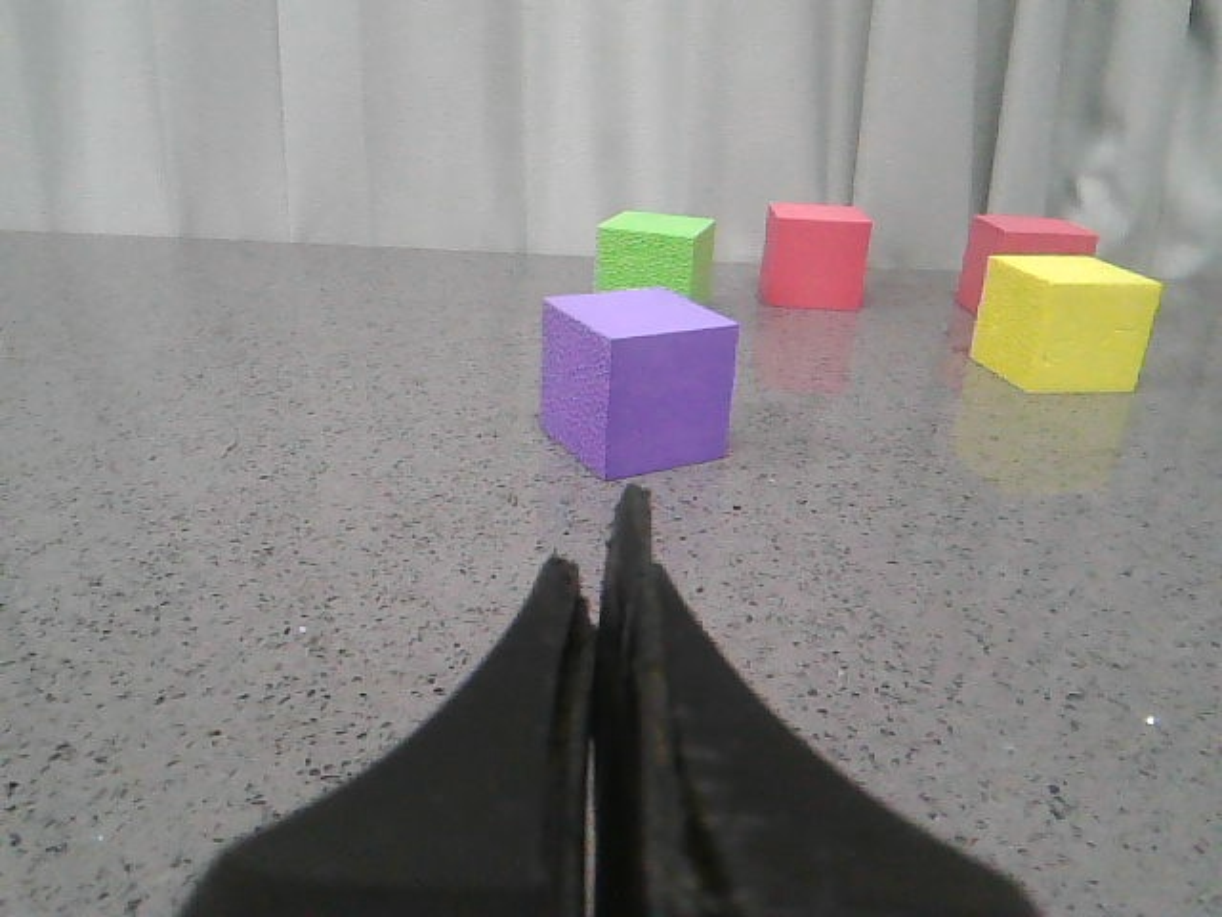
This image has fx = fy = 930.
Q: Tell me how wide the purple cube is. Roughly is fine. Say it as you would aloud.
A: Eight centimetres
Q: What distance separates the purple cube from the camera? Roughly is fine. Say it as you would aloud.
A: Thirty-six centimetres
